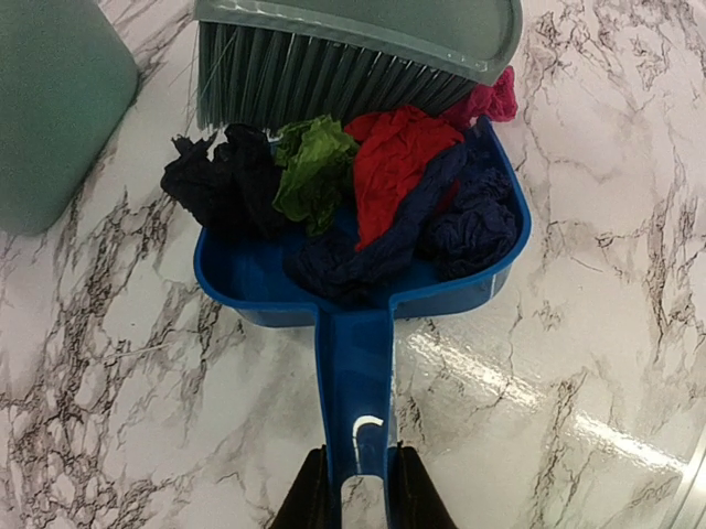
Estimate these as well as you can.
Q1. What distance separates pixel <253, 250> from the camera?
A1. approx. 13.5 cm

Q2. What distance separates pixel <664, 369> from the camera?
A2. approx. 16.7 cm

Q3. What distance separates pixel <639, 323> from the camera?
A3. approx. 17.5 cm

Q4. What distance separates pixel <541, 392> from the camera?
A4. approx. 17.4 cm

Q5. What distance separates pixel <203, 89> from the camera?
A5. approx. 12.9 cm

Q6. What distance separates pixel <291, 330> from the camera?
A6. approx. 19.3 cm

